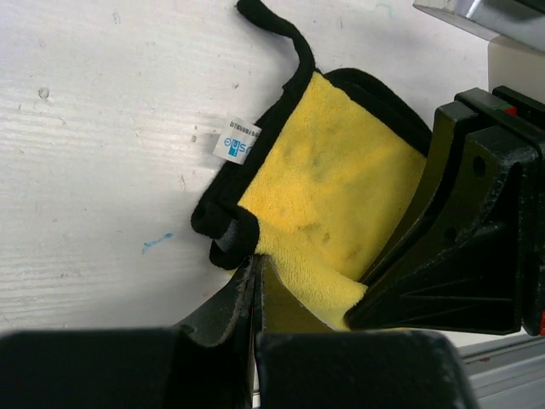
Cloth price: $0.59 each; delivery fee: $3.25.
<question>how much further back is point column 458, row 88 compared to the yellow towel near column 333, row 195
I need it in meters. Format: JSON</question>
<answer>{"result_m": 0.047}</answer>
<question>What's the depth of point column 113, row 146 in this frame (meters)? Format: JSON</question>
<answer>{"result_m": 0.151}</answer>
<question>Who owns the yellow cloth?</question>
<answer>I can't tell from the photo who owns the yellow cloth.</answer>
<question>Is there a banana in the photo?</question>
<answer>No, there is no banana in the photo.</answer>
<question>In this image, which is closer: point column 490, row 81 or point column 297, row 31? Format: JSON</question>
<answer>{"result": "point column 490, row 81"}</answer>
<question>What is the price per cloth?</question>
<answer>The price per cloth is $0.59.</answer>
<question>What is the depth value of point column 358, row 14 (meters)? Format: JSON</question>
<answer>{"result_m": 0.201}</answer>
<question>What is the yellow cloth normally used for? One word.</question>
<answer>Cleaning</answer>
